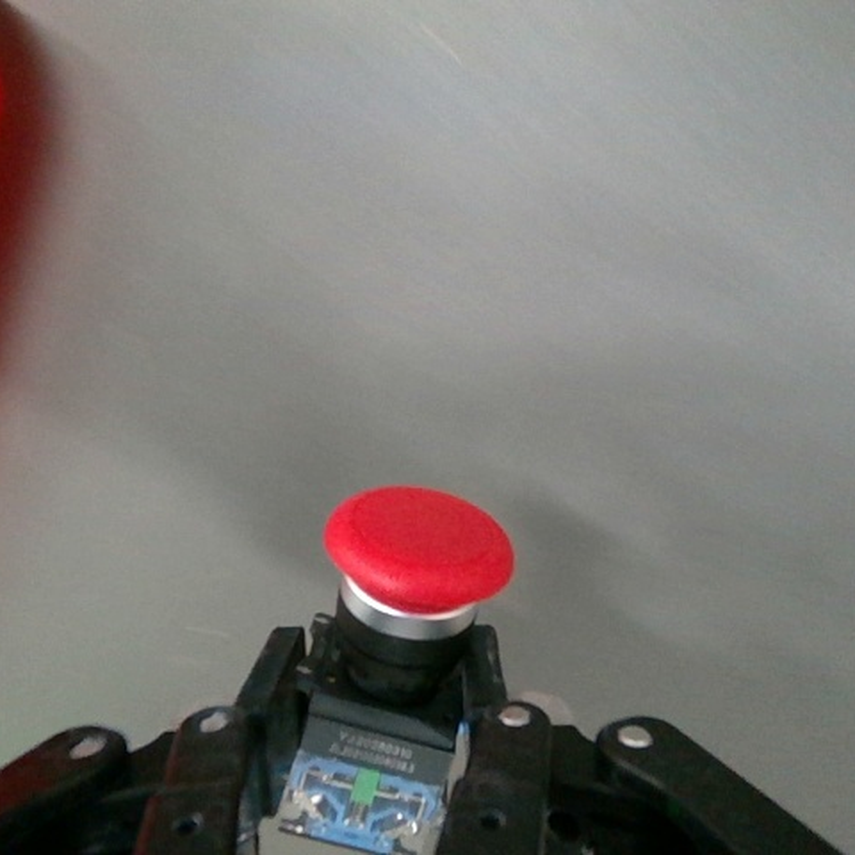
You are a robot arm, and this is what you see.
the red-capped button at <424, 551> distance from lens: 0.134 metres.
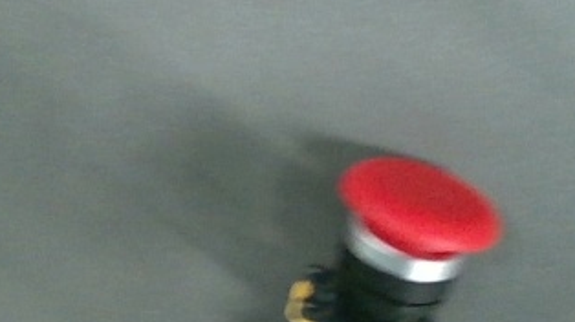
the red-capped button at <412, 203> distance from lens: 0.166 metres.
